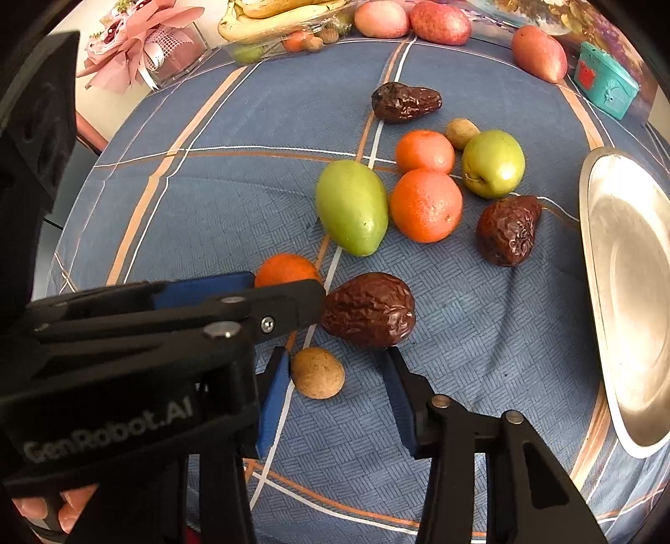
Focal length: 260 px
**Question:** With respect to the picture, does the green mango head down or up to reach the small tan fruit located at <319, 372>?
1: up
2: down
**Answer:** 2

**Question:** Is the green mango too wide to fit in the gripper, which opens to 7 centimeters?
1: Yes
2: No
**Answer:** 2

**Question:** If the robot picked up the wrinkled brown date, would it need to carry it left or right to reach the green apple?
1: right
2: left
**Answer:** 1

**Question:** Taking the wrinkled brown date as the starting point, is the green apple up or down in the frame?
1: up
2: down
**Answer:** 1

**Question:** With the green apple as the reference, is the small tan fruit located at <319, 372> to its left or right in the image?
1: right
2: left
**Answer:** 2

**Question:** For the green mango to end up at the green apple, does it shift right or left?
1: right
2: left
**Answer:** 1

